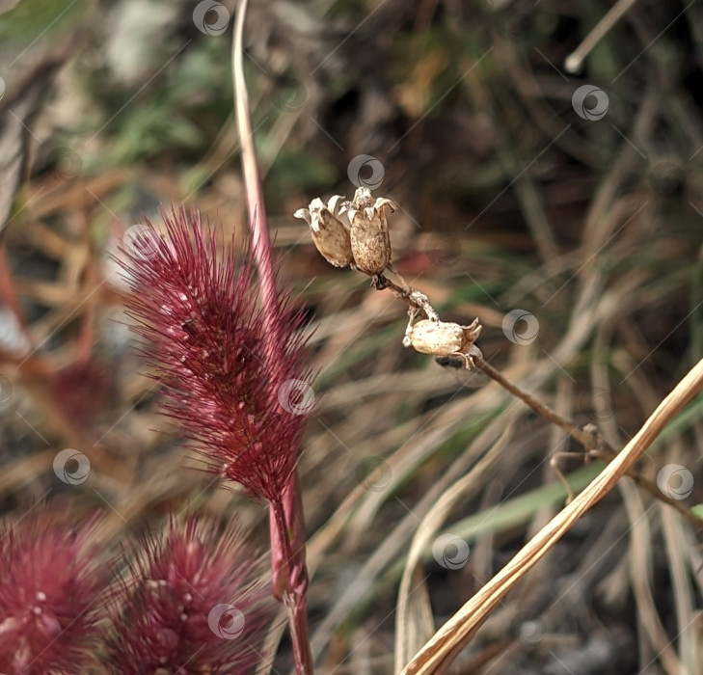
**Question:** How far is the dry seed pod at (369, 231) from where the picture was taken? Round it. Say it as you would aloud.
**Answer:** sixteen centimetres

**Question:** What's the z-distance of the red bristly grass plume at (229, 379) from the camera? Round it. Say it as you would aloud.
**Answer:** sixteen centimetres

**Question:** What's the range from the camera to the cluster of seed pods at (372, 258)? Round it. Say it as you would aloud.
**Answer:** sixteen centimetres

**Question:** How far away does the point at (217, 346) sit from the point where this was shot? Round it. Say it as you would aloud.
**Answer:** sixteen centimetres

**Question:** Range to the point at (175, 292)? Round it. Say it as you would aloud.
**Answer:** sixteen centimetres

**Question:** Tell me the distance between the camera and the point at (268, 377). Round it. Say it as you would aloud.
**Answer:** seventeen centimetres

